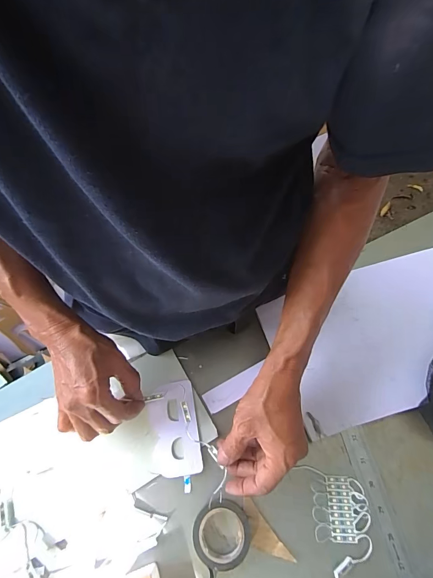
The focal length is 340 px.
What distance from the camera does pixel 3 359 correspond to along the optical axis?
45.35 inches

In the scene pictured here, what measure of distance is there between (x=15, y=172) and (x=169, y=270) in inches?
4.80

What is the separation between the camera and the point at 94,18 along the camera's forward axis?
0.499 feet

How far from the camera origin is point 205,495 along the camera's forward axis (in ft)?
1.262

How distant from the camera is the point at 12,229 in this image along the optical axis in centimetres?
26.5

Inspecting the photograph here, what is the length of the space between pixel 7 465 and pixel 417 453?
491 mm

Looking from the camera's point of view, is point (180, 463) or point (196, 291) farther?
point (180, 463)

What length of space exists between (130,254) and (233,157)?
0.112 m

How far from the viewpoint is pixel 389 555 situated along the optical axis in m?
0.363

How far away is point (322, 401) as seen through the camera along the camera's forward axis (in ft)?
1.396

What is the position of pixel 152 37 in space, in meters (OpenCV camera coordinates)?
(-0.031, -0.121, 0.163)

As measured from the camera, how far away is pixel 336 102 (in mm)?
233

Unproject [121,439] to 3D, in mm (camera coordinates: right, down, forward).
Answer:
(-117, 184, 409)

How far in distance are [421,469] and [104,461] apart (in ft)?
1.229

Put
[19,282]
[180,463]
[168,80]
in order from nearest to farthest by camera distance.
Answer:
[168,80] < [19,282] < [180,463]

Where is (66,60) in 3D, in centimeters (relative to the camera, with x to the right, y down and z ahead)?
(-7.4, -11.2, 16.5)

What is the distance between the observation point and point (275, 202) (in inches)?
12.01

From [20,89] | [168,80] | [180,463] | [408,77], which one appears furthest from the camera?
[180,463]

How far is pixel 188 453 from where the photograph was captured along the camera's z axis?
401mm

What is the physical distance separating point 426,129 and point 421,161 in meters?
0.025

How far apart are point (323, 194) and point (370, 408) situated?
0.265 metres

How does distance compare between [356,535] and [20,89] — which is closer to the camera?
[20,89]
